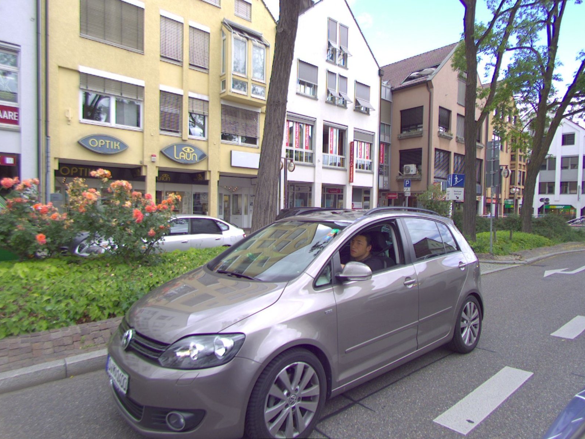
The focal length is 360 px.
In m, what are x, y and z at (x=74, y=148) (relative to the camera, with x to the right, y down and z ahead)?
(-8.90, -2.79, 14.85)

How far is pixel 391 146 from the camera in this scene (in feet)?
102

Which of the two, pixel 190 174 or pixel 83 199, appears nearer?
pixel 83 199

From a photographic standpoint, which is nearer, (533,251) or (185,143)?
(533,251)

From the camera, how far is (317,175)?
23683 mm

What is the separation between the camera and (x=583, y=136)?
160 feet

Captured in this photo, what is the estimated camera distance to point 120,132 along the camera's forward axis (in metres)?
16.0

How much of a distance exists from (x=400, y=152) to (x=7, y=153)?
1034 inches

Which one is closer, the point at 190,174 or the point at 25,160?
the point at 25,160

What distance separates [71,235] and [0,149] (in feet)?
37.2

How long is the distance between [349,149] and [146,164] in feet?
46.6

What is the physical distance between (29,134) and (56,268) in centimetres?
1167

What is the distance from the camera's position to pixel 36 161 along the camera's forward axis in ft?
45.5

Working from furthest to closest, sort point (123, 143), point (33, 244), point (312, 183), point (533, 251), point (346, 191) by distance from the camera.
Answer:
point (346, 191), point (312, 183), point (123, 143), point (533, 251), point (33, 244)

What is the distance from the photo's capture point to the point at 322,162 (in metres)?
27.2

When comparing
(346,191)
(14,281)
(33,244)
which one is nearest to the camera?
(14,281)

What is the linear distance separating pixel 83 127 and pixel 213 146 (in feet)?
19.3

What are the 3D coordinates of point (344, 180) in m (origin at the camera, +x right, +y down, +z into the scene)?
(3.72, -2.69, 25.61)

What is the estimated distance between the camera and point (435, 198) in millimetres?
24938

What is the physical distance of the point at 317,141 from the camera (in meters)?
23.6

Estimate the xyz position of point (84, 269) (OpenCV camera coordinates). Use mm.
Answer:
(-2969, 682, 5220)

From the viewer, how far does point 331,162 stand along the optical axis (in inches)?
1048

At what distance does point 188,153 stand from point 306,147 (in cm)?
825
